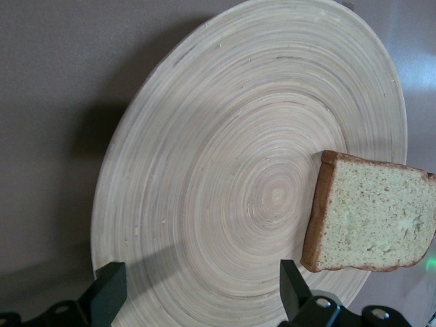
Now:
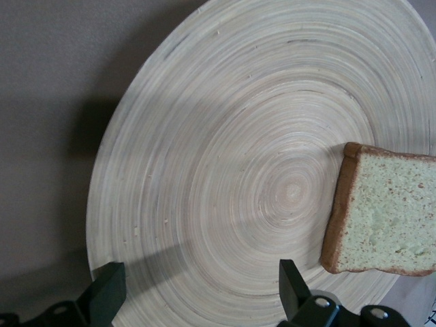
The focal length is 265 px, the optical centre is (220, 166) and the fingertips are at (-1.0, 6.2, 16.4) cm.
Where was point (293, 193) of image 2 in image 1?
[277, 197]
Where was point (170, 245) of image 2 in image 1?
[166, 246]
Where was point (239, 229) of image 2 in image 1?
[229, 230]
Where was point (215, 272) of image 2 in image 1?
[206, 273]
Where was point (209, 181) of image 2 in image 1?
[203, 183]
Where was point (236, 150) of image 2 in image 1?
[229, 154]
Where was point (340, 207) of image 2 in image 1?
[319, 209]
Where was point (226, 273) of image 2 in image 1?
[217, 273]
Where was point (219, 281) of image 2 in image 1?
[209, 283]
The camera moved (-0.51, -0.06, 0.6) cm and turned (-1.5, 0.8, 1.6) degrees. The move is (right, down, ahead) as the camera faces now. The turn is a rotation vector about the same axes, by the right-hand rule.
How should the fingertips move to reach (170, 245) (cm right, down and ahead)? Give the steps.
Match in image 1: (166, 246)
Lens distortion: small
With the camera's turn undone = (166, 246) rotated by (1.5, -0.8, -1.6) degrees = (165, 240)
Parallax in x = 165 − 170 = -5 px, too small to triangulate
Depth ≈ 16.5 cm
Right of the camera = (x − centre x) × depth ÷ focal length = (170 − 220) × 16.5 ÷ 265 = -3.1 cm
Down from the camera = (y − centre y) × depth ÷ focal length = (245 − 166) × 16.5 ÷ 265 = 4.9 cm
From the fingertips = (right, down, depth) − fingertips = (-3.1, 4.9, 16.5) − (-1.0, 6.2, 16.4) = (-2.1, -1.3, 0.1) cm
Between the fingers? maybe
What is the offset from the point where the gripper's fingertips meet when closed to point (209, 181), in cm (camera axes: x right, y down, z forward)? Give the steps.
Match in image 1: (203, 183)
Lens distortion: small
With the camera's turn undone = (203, 183) rotated by (1.5, -0.8, -1.6) degrees = (200, 177)
Parallax in x = 200 − 209 = -9 px, too small to triangulate
Depth ≈ 17.0 cm
Right of the camera = (x − centre x) × depth ÷ focal length = (209 − 220) × 17.0 ÷ 265 = -0.7 cm
Down from the camera = (y − centre y) × depth ÷ focal length = (181 − 166) × 17.0 ÷ 265 = 1.0 cm
From the fingertips = (right, down, depth) − fingertips = (-0.7, 1.0, 17.0) − (-1.0, 6.2, 16.4) = (0.3, -5.2, 0.6) cm
Between the fingers? no
